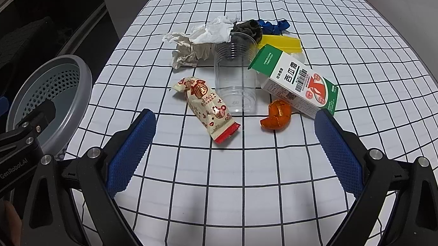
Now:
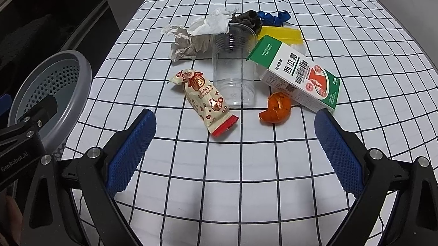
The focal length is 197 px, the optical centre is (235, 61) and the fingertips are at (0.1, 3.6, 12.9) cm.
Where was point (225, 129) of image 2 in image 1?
[228, 135]
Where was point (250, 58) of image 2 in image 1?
[251, 67]
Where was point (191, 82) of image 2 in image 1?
[193, 90]
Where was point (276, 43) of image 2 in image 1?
[277, 52]
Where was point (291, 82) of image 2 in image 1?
[292, 90]
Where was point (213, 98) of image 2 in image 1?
[216, 106]
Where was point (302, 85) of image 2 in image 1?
[302, 93]
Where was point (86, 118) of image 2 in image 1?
[87, 123]
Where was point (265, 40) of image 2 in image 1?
[266, 49]
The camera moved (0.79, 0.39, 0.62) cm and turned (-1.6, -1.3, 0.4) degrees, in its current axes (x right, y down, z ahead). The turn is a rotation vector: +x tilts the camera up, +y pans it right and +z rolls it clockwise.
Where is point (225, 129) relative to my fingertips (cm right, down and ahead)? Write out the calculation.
In image 1: (228, 135)
Lens distortion: small
Without the rotation = (228, 135) rotated by (1.6, 1.3, -0.4) degrees = (233, 129)
Parallax in x = 233 − 225 = 8 px, too small to triangulate
Depth ≈ 21.1 cm
Right of the camera ≈ -1.1 cm
Down from the camera ≈ 7.6 cm
Offset = (right, down, depth) − fingertips = (-1.1, 7.6, 21.1) − (0.1, 3.6, 12.9) = (-1.2, 4.0, 8.2) cm
Between the fingers? no
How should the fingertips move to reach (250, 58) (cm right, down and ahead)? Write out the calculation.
In image 1: (251, 67)
Lens distortion: small
Without the rotation = (251, 67) rotated by (1.6, 1.3, -0.4) degrees = (256, 61)
Parallax in x = 256 − 250 = 6 px, too small to triangulate
Depth ≈ 22.9 cm
Right of the camera = (x − centre x) × depth ÷ focal length = (250 − 235) × 22.9 ÷ 197 = 1.7 cm
Down from the camera = (y − centre y) × depth ÷ focal length = (58 − 61) × 22.9 ÷ 197 = -0.3 cm
Offset = (right, down, depth) − fingertips = (1.7, -0.3, 22.9) − (0.1, 3.6, 12.9) = (1.6, -3.9, 10.0) cm
Between the fingers? no
